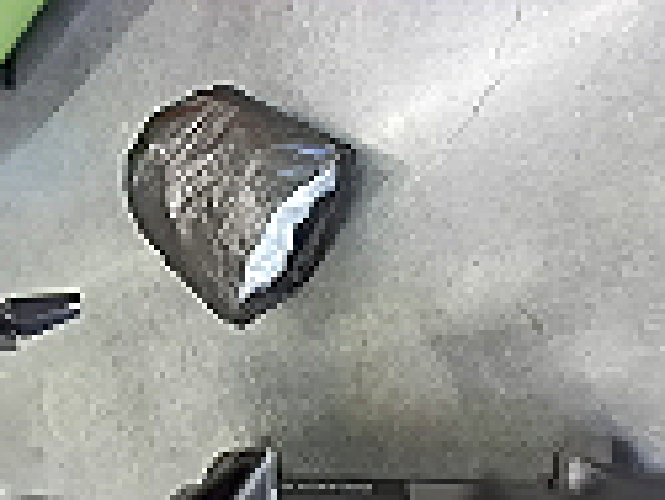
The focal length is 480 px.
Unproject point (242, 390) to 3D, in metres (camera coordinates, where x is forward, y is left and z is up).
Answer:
(0.917, 0.170, -0.267)

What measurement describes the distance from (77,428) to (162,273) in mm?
579

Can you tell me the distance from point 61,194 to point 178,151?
733 mm

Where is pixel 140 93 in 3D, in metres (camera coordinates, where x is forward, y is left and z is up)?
(1.029, 0.401, 0.331)

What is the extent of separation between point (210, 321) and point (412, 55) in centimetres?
61.5

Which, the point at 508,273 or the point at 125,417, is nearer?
the point at 508,273

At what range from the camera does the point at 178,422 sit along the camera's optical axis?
103.9cm

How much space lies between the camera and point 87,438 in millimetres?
1267

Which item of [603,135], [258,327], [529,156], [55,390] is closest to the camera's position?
[603,135]

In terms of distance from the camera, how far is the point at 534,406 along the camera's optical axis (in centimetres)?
60.3

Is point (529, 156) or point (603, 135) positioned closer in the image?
point (603, 135)

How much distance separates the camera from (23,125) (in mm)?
1337

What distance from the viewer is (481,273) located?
63.2cm

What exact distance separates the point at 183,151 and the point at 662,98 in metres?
0.593

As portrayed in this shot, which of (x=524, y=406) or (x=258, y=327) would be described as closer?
(x=524, y=406)

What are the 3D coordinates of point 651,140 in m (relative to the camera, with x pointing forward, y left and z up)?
(0.514, -0.352, 0.121)

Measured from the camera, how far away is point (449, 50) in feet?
2.088

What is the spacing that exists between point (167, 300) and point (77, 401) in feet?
1.632

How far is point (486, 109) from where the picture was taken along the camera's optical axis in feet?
2.015

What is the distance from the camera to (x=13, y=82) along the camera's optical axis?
4.438ft

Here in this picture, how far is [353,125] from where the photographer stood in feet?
2.387

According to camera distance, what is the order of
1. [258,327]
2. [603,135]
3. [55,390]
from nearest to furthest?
[603,135]
[258,327]
[55,390]

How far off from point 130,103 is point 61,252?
470 millimetres
